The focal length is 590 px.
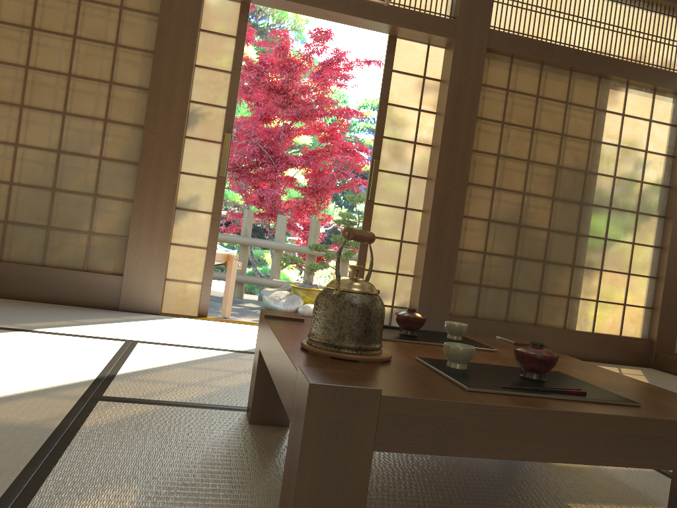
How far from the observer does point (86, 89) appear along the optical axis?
3.83 meters

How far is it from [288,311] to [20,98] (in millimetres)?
2982

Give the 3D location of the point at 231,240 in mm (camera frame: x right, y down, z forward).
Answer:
(-1209, -152, 6595)

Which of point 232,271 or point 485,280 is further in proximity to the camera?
point 232,271

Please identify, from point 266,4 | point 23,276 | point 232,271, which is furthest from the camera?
point 232,271

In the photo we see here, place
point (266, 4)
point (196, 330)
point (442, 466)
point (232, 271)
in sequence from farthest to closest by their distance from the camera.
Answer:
point (232, 271)
point (266, 4)
point (196, 330)
point (442, 466)

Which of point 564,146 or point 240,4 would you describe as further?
point 564,146

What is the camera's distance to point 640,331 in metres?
4.78

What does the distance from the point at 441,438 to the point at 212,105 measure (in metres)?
3.51

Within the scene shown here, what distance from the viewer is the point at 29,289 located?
12.3 ft

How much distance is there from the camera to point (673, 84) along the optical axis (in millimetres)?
4665

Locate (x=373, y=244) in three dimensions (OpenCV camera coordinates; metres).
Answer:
(0.27, -0.07, 4.39)

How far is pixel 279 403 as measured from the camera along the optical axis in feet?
6.11

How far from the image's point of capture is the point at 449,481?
5.23 ft

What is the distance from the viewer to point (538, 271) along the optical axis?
457 cm

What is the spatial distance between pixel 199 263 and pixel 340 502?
10.8ft

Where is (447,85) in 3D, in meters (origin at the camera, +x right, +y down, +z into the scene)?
(0.80, -1.23, 4.28)

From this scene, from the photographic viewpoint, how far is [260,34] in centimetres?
1023

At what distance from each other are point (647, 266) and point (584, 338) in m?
0.83

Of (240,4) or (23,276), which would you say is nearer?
(23,276)

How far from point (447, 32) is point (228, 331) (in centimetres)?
263

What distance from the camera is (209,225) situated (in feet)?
13.6

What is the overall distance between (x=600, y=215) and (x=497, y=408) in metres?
4.06
